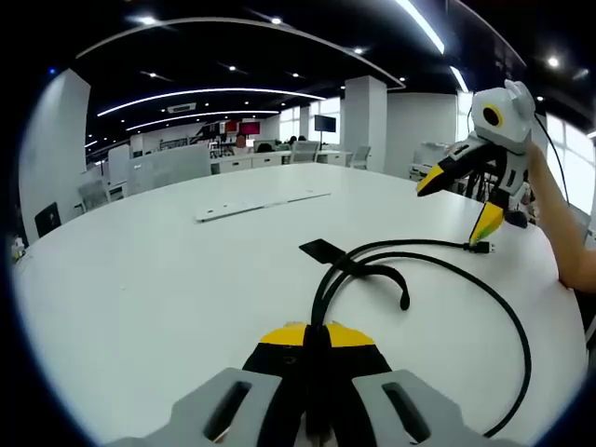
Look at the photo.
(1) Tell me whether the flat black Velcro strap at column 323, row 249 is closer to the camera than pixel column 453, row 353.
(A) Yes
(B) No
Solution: (B)
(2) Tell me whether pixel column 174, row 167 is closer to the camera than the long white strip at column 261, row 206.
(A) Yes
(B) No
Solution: (B)
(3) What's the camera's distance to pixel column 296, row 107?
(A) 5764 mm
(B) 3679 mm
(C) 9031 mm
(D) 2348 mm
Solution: (A)
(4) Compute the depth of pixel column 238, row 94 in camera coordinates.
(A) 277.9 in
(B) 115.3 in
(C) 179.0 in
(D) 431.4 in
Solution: (C)
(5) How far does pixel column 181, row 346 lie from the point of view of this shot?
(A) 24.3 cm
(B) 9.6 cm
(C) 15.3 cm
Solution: (B)
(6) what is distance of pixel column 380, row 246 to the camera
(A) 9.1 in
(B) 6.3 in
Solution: (A)
